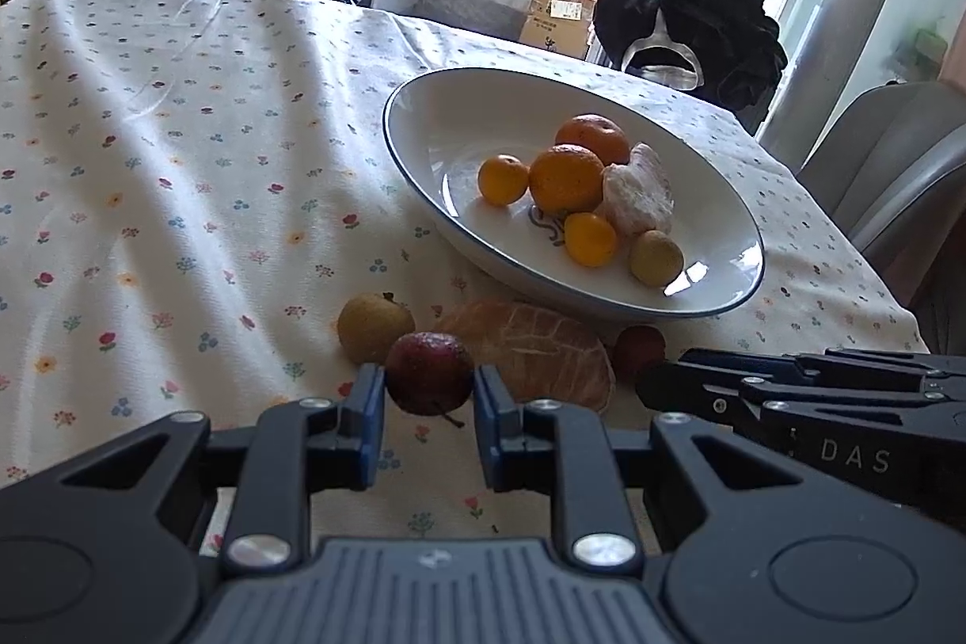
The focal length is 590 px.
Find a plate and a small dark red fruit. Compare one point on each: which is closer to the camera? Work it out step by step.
Plate: at (566, 301), depth ≈ 21.5 cm
Small dark red fruit: at (431, 370), depth ≈ 14.1 cm
Comparison: 14.1 < 21.5
Answer: small dark red fruit
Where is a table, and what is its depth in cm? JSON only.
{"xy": [43, 154], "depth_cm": 24.8}
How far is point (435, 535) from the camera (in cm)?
16.2
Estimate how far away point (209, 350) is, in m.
0.189
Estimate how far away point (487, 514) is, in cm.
17.1
